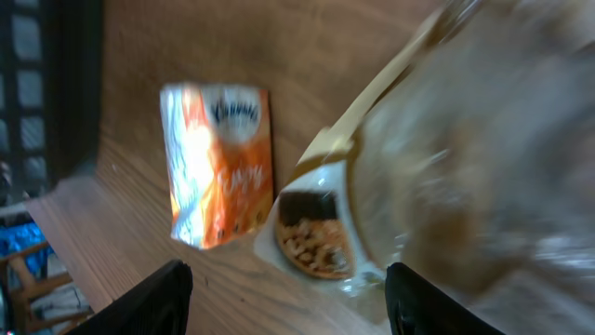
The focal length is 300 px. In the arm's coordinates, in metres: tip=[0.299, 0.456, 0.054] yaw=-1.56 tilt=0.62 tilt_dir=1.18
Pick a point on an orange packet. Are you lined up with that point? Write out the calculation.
Orange packet: at (216, 116)
Going straight down, the gripper lands at: (336, 241)
Error right in the image: about -0.054 m
Error up in the image: about 0.048 m
Image right, in the arm's axes = (cos(yaw), sin(yaw)) = (cos(-1.56), sin(-1.56)) = (0.011, -1.000)
Image up, in the arm's axes = (-sin(yaw), cos(yaw)) = (1.000, 0.011)
Move = error right * image right + error up * image up = -0.054 * (0.011, -1.000) + 0.048 * (1.000, 0.011) = (0.047, 0.055) m
New position = tip + move = (0.299, 0.456) + (0.047, 0.055) = (0.346, 0.511) m
Length of the move = sqrt(0.047^2 + 0.055^2) = 0.072 m
Lined up (within 0.02 m)? 0.072 >= 0.02, so no
